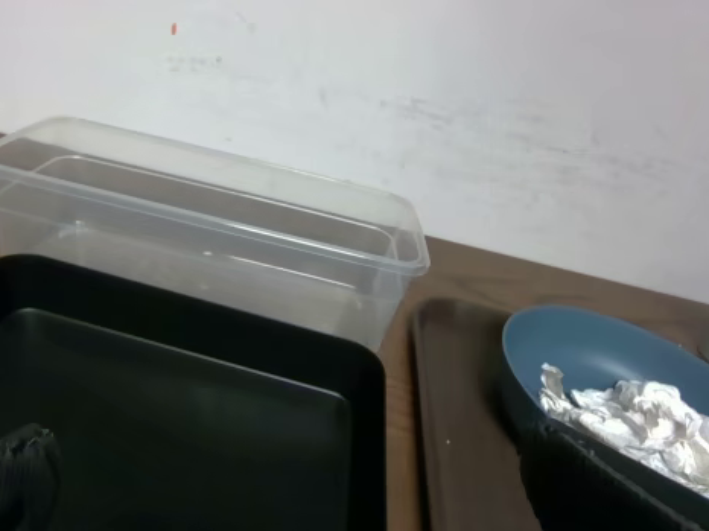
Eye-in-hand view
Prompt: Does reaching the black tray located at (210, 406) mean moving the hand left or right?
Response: It's left for the black tray located at (210, 406).

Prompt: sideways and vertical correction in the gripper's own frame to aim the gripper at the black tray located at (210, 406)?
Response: Move the gripper 4.8 centimeters to the left and 14.2 centimeters down.

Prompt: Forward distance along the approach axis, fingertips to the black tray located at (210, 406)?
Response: 17.4 centimeters more.

